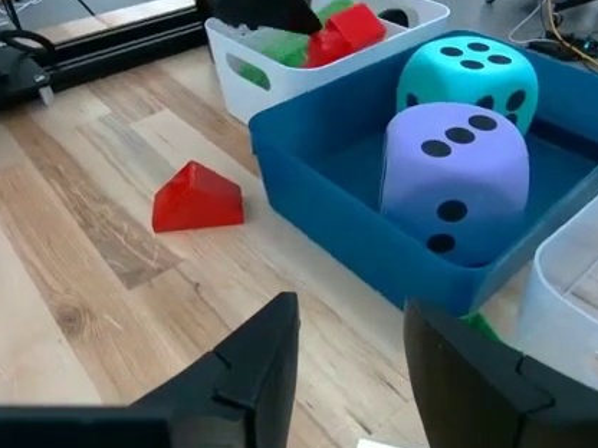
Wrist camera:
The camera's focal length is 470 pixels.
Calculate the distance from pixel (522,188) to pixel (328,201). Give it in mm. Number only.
109
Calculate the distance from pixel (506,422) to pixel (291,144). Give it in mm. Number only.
307
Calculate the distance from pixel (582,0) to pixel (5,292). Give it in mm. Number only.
3571
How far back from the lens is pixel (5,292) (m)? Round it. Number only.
0.30
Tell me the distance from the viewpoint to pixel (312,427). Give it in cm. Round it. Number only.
23
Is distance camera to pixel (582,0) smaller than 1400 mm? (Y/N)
N
